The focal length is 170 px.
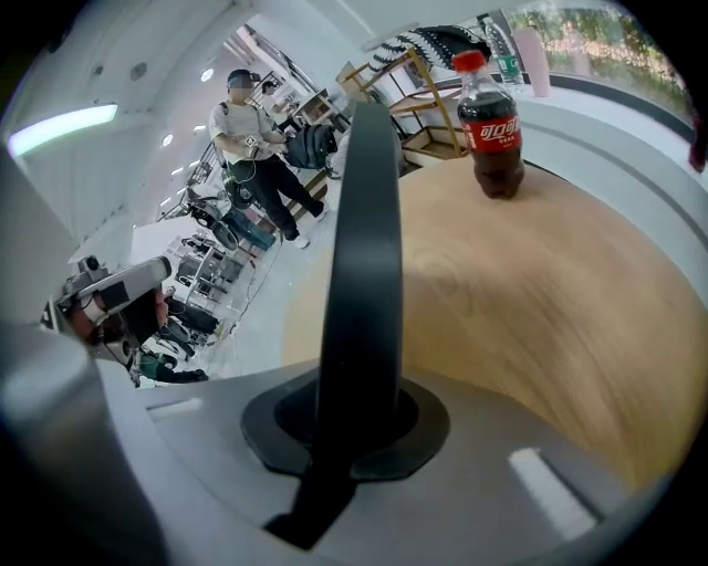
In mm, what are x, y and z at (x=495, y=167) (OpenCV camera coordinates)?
(148, -117, 127)

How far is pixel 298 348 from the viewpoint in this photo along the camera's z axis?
259 mm

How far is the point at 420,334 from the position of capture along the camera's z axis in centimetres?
15.9

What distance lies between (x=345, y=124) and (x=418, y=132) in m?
0.836

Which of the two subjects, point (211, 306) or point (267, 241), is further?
point (211, 306)

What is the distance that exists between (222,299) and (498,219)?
162.40 inches

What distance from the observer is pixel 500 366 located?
3.99 inches

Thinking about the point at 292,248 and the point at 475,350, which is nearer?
the point at 475,350

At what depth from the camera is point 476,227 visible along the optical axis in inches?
6.58

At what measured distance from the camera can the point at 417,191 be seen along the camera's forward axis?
25.6cm

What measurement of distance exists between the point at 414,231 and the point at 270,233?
2769 millimetres

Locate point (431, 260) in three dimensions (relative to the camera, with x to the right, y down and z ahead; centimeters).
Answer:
(9.2, -2.0, 18.8)

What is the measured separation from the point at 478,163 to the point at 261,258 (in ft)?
9.256

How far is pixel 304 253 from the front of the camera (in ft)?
5.121

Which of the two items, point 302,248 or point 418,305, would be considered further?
point 302,248

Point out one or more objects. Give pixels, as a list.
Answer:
- bottle [491, 118]

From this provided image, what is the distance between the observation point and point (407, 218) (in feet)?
0.798

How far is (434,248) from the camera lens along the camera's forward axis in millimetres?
193
